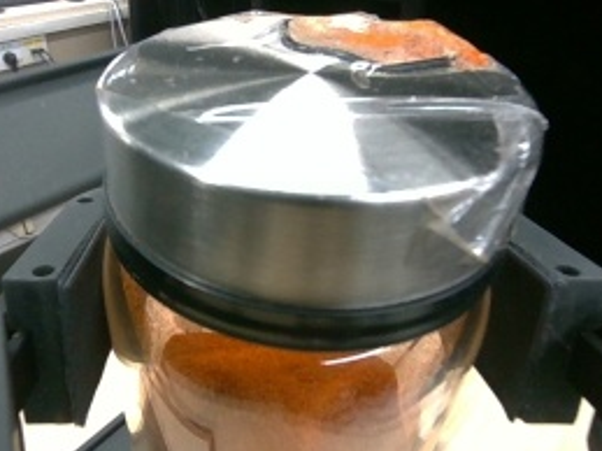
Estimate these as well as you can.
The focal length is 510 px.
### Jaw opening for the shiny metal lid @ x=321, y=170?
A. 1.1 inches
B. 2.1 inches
B

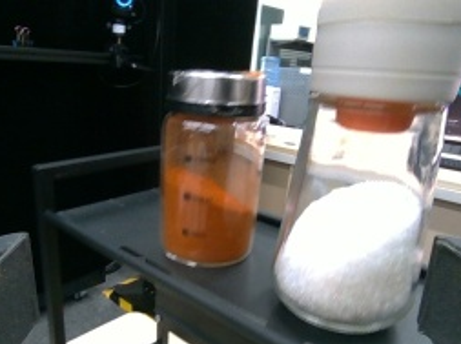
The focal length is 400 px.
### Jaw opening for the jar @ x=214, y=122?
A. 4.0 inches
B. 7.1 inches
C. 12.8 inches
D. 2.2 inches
D

